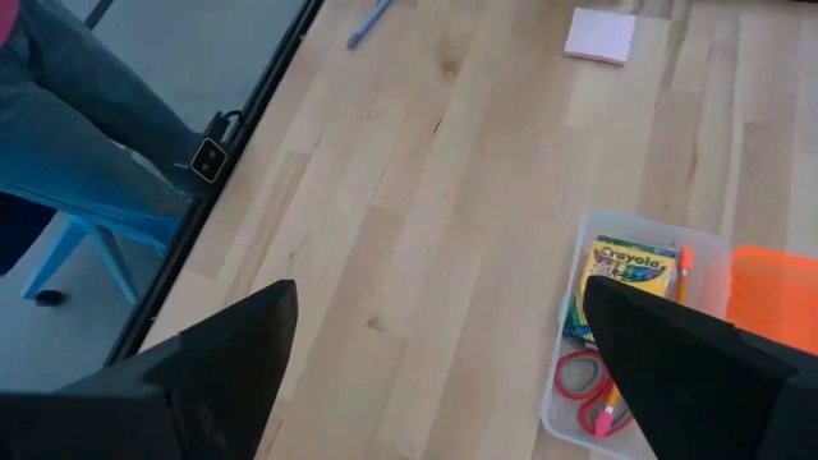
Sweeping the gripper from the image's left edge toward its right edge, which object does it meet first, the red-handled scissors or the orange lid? The red-handled scissors.
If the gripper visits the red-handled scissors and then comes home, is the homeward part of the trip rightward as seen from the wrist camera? No.
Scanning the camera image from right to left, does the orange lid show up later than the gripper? No.
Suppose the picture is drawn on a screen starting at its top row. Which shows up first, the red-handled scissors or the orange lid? The orange lid.
